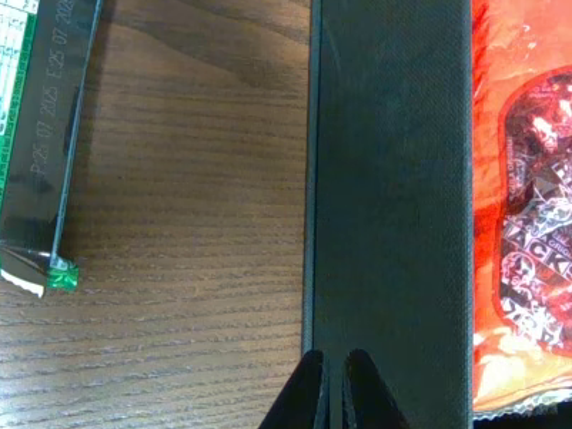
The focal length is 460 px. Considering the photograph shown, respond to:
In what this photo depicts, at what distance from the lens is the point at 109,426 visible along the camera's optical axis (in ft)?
0.485

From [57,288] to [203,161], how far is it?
5.9cm

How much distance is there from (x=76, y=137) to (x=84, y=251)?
0.035 m

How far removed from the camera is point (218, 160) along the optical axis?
16.4cm

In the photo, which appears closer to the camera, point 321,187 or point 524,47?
point 524,47

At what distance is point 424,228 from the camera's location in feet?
0.387

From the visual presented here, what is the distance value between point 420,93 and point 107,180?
0.099m

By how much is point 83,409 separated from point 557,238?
150 millimetres

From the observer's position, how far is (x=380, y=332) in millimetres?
132

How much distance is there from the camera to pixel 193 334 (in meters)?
0.159

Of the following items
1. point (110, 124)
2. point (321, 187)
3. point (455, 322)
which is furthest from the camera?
point (321, 187)

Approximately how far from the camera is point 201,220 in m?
0.161

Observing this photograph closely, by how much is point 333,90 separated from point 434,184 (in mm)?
67

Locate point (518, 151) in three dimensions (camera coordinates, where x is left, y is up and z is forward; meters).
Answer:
(-0.065, 0.017, 0.123)

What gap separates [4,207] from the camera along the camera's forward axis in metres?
0.124

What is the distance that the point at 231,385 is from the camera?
0.535ft

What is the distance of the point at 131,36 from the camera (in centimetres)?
15.5

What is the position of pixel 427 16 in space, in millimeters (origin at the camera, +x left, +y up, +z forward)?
(-38, 53, 121)

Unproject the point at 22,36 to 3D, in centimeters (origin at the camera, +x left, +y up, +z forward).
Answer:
(6.7, 4.6, 12.4)

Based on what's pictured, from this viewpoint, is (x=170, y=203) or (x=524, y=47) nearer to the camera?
(x=524, y=47)

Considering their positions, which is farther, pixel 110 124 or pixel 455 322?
pixel 110 124

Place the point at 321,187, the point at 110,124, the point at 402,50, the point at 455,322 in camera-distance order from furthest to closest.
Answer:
1. the point at 321,187
2. the point at 110,124
3. the point at 402,50
4. the point at 455,322

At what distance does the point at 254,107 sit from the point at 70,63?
2.41 inches
